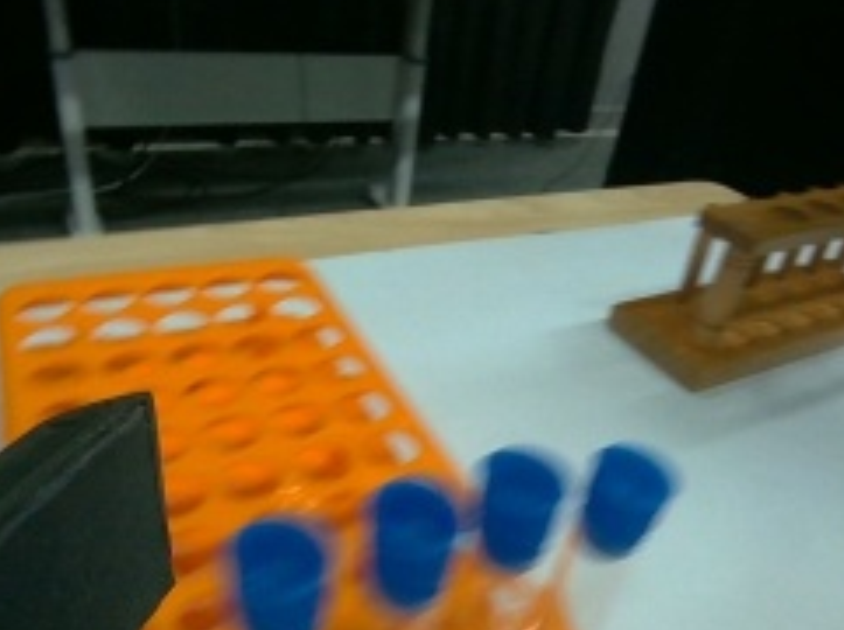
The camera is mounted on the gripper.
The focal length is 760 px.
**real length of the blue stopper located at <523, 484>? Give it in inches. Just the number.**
0.8

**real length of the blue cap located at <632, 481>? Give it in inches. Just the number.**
0.9

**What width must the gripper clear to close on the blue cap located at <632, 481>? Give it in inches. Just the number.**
0.5

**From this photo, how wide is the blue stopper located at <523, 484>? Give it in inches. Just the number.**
0.5

